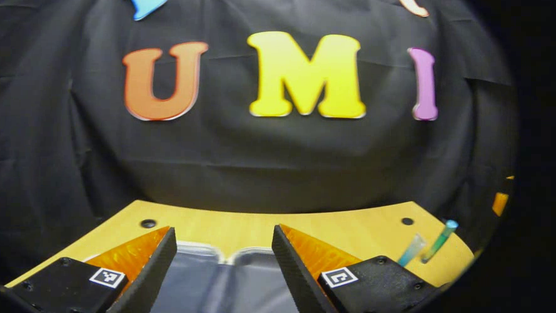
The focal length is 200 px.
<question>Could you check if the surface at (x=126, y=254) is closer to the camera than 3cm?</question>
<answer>no</answer>
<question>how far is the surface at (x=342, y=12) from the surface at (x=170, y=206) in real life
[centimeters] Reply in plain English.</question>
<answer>The distance separating the surface at (x=170, y=206) and the surface at (x=342, y=12) is roughly 92.3cm.</answer>
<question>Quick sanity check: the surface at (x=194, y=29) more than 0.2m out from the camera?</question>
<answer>yes</answer>
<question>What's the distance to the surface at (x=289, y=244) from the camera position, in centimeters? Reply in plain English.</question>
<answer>The camera sees the surface at (x=289, y=244) at a depth of 12.1cm.</answer>
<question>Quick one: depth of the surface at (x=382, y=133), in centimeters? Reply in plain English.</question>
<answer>From the viewpoint of this photo, the surface at (x=382, y=133) is 55.5cm away.</answer>
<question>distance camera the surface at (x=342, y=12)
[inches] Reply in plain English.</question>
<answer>The camera is separated from the surface at (x=342, y=12) by 18.6in.</answer>
